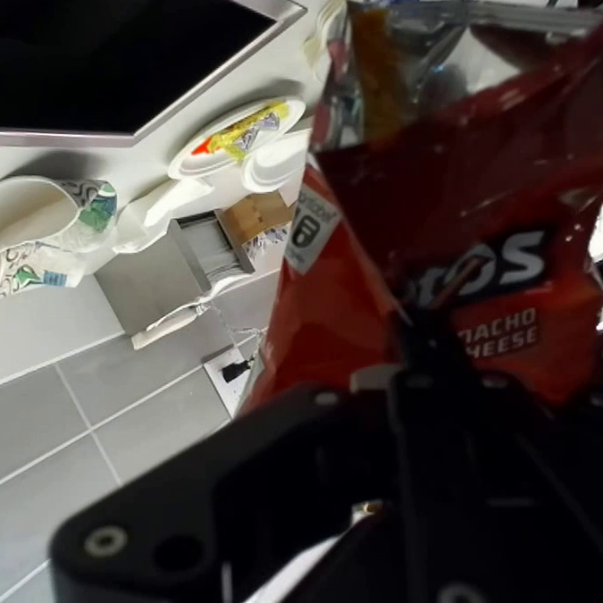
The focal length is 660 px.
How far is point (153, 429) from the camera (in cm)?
96.2
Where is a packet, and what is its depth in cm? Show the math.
Position in the image: (467, 137)
Edges: (300, 197), (593, 230)
Apparent size = √((593 - 300)² + (230 - 197)²) = 295 px
Physical size ≈ 6.7 cm
Distance = focal length × physical size / apparent size = 660 × 6.7 / 295 = 15.0 cm
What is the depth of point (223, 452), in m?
0.10
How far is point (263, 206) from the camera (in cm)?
98.8
